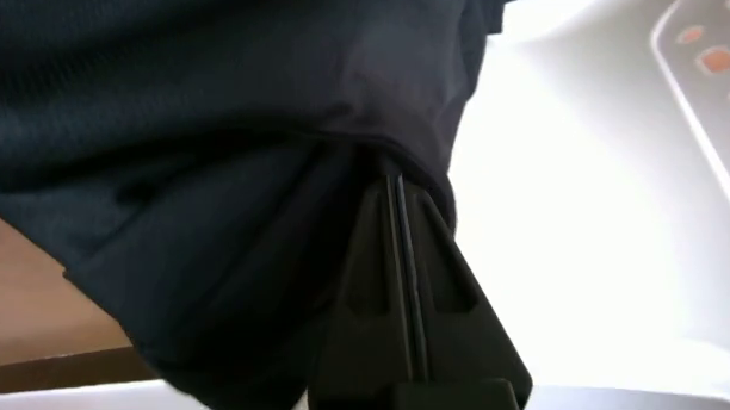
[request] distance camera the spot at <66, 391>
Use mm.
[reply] That's 936 millimetres.
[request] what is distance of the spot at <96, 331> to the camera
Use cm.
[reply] 90.6 centimetres or so.
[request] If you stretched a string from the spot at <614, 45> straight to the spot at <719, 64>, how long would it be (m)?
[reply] They're about 0.066 metres apart.
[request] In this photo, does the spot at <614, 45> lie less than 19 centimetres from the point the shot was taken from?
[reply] no
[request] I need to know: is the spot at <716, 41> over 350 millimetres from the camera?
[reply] no
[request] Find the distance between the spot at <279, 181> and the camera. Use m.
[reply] About 0.124 metres.
